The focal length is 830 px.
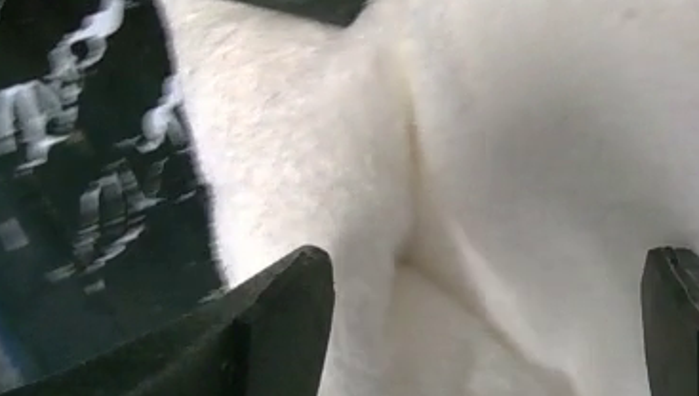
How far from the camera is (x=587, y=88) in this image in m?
0.15

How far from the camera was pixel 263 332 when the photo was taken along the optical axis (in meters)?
0.11

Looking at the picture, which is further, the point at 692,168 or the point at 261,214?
the point at 261,214

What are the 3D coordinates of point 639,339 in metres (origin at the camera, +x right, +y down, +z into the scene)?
(0.059, 0.029, 0.162)

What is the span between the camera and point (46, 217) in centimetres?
31.3

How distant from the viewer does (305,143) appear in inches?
6.99

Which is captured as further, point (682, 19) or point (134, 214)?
point (134, 214)

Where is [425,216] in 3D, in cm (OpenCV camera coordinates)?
(1.7, 0.4, 18.0)

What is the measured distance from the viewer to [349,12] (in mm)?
170

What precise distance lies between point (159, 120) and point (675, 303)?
0.18 metres

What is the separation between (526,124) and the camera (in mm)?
160

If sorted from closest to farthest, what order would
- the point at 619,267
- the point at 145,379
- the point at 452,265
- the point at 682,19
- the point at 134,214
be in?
1. the point at 145,379
2. the point at 682,19
3. the point at 619,267
4. the point at 452,265
5. the point at 134,214

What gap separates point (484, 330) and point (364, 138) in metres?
0.05

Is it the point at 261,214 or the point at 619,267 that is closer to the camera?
the point at 619,267

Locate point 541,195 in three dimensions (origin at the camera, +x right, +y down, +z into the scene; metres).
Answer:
(0.039, -0.001, 0.164)

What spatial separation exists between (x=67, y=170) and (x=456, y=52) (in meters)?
0.17

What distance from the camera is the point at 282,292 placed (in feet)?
0.40

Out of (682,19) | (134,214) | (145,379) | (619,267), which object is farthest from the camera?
(134,214)

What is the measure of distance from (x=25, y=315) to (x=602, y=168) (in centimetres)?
26.0

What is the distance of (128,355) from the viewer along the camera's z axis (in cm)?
10.1

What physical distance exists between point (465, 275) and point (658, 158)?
5.2cm

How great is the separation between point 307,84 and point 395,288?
47 millimetres

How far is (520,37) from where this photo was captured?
0.15 metres
